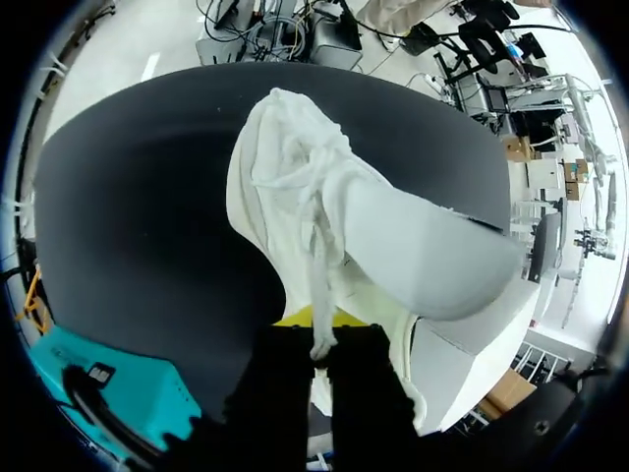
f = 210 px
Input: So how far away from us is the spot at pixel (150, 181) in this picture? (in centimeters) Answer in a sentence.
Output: From the lens, the spot at pixel (150, 181) is about 18.1 cm away.
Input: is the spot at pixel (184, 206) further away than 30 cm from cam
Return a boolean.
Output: false
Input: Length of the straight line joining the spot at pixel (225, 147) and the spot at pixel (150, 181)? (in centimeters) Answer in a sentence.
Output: Going straight from the spot at pixel (225, 147) to the spot at pixel (150, 181) covers 10.4 cm.
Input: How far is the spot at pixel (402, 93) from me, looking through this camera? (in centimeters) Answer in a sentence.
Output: In this image, the depth of the spot at pixel (402, 93) is roughly 26.3 cm.
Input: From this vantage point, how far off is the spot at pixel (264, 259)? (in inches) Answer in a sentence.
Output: The spot at pixel (264, 259) is at a depth of 9.1 in.
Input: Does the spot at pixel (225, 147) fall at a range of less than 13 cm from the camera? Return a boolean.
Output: false
